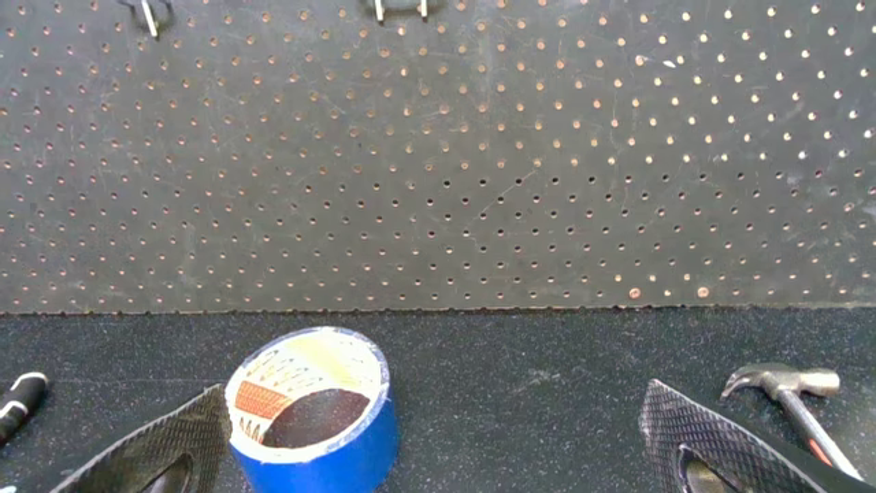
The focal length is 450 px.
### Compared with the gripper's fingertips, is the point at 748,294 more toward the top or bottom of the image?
Top

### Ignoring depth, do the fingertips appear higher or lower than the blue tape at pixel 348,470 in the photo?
Higher

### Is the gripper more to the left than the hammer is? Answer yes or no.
Yes

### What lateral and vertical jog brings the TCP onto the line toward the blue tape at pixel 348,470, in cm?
4.4 to the left / 12.3 down

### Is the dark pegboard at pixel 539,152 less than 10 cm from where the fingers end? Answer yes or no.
No

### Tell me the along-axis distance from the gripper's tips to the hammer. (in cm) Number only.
12.9

